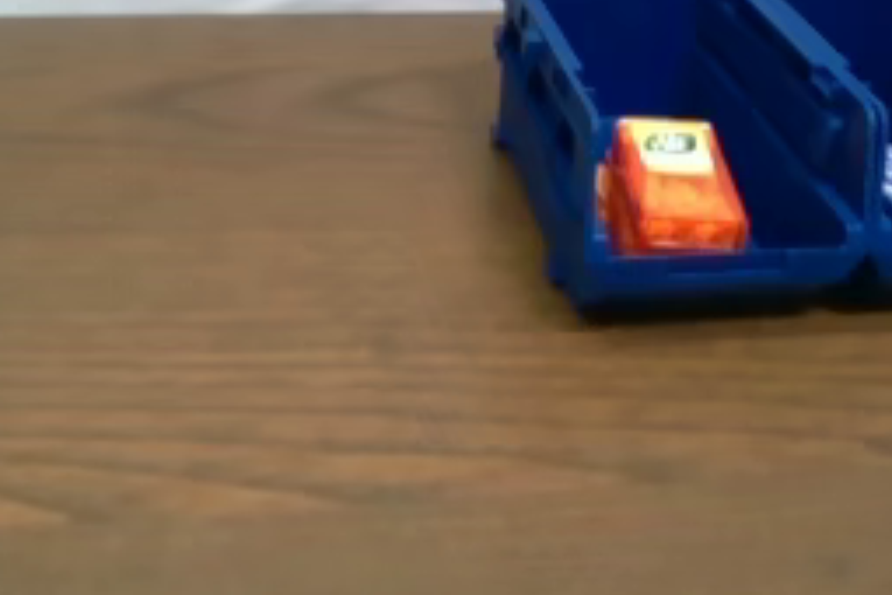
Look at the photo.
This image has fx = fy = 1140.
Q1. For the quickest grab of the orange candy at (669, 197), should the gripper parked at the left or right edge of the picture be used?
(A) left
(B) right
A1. (B)

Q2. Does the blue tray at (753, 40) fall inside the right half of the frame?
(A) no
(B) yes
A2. (B)

